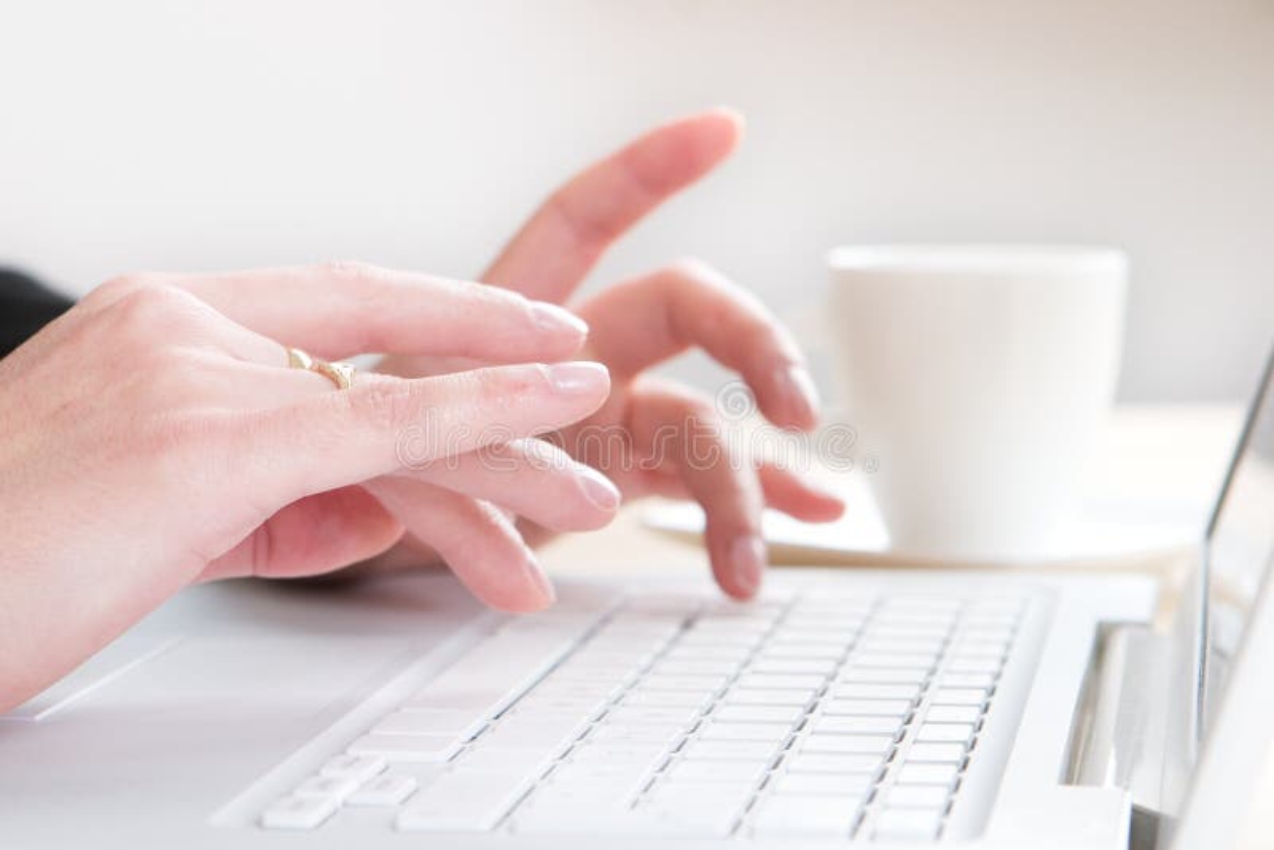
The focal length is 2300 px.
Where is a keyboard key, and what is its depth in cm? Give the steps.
Position in the image: (464, 801)
Endpoints: (397, 820), (537, 777)
Size in the image = √((537 − 397)² + (820 − 777)²) = 146 px
Physical size ≈ 2.1 cm
Distance from the camera = focal length × physical size ÷ size in the image = 2300 × 2.1 ÷ 146 = 33.1 cm
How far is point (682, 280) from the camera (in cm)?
52.9
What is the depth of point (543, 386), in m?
0.382
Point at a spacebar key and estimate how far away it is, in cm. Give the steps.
Position in the image: (494, 674)
Endpoints: (408, 709), (575, 635)
Size in the image = √((575 − 408)² + (709 − 635)²) = 183 px
Physical size ≈ 3.2 cm
Distance from the camera = focal length × physical size ÷ size in the image = 2300 × 3.2 ÷ 183 = 40.2 cm
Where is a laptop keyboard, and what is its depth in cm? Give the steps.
Position in the image: (687, 725)
Endpoints: (266, 807), (992, 686)
Size in the image = √((992 − 266)² + (807 − 686)²) = 736 px
Physical size ≈ 11.8 cm
Distance from the camera = focal length × physical size ÷ size in the image = 2300 × 11.8 ÷ 736 = 36.9 cm
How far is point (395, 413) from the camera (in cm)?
37.7
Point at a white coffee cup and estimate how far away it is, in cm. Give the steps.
Position in the image: (975, 386)
Endpoints: (965, 557), (981, 245)
Size in the image = √((981 − 965)² + (557 − 245)²) = 312 px
Physical size ≈ 7.3 cm
Distance from the camera = focal length × physical size ÷ size in the image = 2300 × 7.3 ÷ 312 = 53.8 cm
